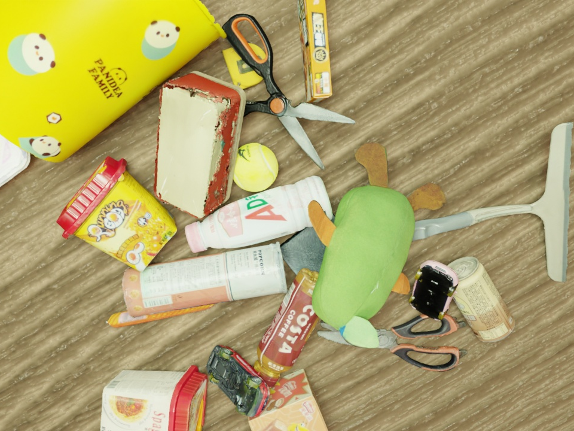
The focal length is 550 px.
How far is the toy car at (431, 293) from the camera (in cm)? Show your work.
Edges: (444, 264), (422, 314)
Real size ≈ 7.5 cm
Size in the image = √((444 - 422)² + (314 - 264)²) = 55 px
Depth = focal length · real size / size in the image = 550 · 7.5 / 55 = 75.0 cm
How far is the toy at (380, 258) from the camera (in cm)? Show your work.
Edges: (436, 184), (347, 341)
Real size ≈ 23.2 cm
Size in the image = √((436 - 347)² + (341 - 184)²) = 180 px
Depth = focal length · real size / size in the image = 550 · 23.2 / 180 = 70.9 cm
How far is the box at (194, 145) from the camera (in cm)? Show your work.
Edges: (206, 74), (187, 213)
Real size ≈ 17.4 cm
Size in the image = √((206 - 187)² + (213 - 74)²) = 140 px
Depth = focal length · real size / size in the image = 550 · 17.4 / 140 = 68.4 cm
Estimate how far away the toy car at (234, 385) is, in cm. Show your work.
Edges: (211, 352), (264, 408)
Real size ≈ 10.6 cm
Size in the image = √((264 - 211)² + (408 - 352)²) = 77 px
Depth = focal length · real size / size in the image = 550 · 10.6 / 77 = 75.7 cm
